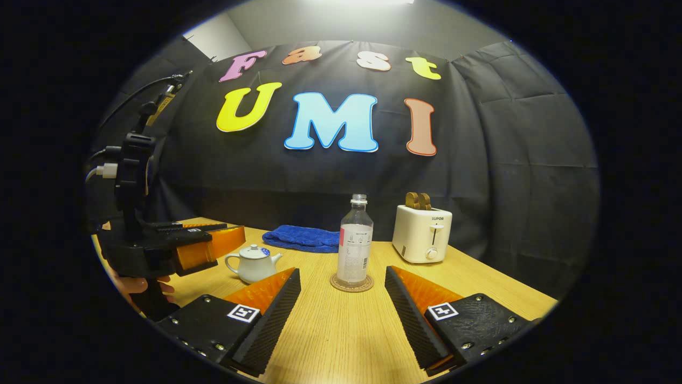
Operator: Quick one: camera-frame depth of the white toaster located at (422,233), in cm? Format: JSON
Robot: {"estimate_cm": 37.9}
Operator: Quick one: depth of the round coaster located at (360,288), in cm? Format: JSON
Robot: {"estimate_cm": 28.0}
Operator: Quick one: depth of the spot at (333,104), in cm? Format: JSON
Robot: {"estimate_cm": 62.1}
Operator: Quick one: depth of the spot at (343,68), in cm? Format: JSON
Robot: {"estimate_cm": 64.3}
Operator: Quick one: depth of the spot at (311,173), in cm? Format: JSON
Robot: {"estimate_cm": 60.1}
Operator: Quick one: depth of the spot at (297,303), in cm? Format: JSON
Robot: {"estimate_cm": 22.2}
